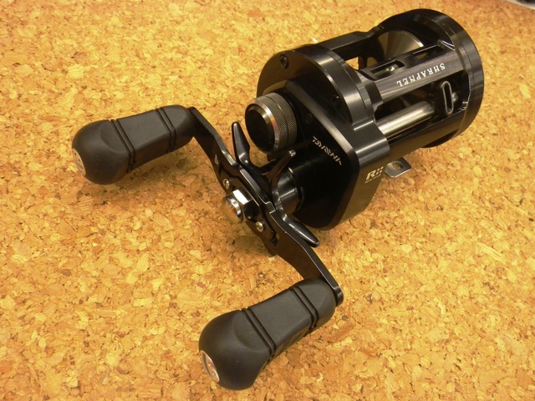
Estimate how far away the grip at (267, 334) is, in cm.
16.3
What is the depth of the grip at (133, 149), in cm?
19.6
